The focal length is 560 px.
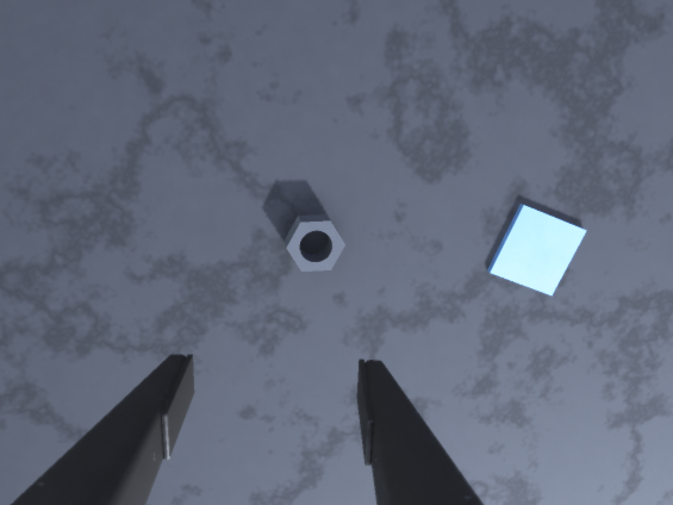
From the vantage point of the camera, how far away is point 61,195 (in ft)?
1.071

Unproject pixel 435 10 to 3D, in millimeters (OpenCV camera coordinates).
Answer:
(58, -143, 329)

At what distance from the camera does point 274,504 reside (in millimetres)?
418

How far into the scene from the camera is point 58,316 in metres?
0.348

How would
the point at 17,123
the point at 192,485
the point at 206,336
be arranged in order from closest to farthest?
1. the point at 17,123
2. the point at 206,336
3. the point at 192,485

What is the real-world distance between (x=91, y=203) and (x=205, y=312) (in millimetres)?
99

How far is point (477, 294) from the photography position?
391 mm

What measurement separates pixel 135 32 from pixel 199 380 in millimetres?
224

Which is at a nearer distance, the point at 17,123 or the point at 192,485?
the point at 17,123

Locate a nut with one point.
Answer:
(322, 256)

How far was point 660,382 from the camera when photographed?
0.439 m

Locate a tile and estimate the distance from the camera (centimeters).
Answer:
(536, 249), 38.2 centimeters

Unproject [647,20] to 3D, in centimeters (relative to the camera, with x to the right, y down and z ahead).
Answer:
(19.2, -14.3, 35.2)

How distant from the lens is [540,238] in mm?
380

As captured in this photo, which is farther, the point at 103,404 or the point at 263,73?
the point at 103,404

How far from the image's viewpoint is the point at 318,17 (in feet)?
1.050

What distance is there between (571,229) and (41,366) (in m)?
0.363

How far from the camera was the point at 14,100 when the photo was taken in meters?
0.307

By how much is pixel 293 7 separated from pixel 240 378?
0.240 meters
